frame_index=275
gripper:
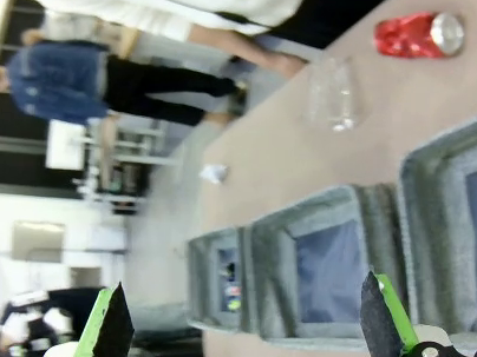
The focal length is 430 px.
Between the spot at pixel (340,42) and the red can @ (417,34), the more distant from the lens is the spot at pixel (340,42).
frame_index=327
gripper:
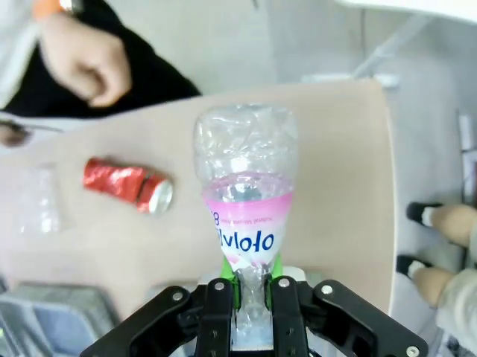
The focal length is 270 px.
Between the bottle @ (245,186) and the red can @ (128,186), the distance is 27.6 centimetres.
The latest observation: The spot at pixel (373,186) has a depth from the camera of 33.8 centimetres.
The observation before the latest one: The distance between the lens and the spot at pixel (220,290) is 105.0 centimetres.
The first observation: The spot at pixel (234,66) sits 342.7 centimetres from the camera.
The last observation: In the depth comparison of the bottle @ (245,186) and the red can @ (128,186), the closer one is the bottle.
